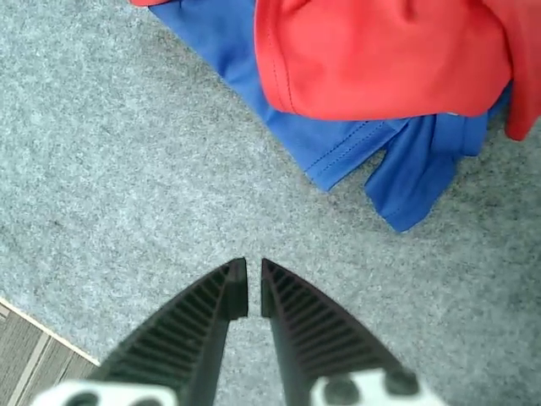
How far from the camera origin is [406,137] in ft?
0.681

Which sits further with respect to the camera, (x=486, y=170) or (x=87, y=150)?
(x=87, y=150)

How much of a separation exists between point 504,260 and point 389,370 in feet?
0.684

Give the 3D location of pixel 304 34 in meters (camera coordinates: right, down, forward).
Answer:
(0.019, -0.090, 0.203)

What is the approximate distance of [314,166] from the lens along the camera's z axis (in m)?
0.231

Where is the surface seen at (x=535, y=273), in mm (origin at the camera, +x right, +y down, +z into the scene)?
(170, 44, 244)

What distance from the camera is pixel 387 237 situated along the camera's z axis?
0.836 ft

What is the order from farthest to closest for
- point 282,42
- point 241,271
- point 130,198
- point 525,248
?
point 130,198, point 525,248, point 282,42, point 241,271

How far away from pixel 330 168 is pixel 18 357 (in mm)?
1402

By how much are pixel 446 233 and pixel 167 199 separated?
192 millimetres

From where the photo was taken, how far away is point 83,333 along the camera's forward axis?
0.957 feet

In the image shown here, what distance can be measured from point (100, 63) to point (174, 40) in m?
0.058

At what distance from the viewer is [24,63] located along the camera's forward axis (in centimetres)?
28.5

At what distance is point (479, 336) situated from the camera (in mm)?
251

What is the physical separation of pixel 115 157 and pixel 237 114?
9.6 cm

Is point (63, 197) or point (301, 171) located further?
point (63, 197)

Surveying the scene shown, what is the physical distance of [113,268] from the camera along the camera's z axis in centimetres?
28.5

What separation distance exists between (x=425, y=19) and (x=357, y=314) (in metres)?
0.182

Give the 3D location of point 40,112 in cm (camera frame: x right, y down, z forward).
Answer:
(-17.0, -6.8, 28.5)

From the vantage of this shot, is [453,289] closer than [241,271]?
No

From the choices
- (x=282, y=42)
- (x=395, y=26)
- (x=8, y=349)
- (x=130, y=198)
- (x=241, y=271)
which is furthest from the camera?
(x=8, y=349)

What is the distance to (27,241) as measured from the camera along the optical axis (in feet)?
0.961

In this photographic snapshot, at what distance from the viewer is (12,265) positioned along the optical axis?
0.296 metres
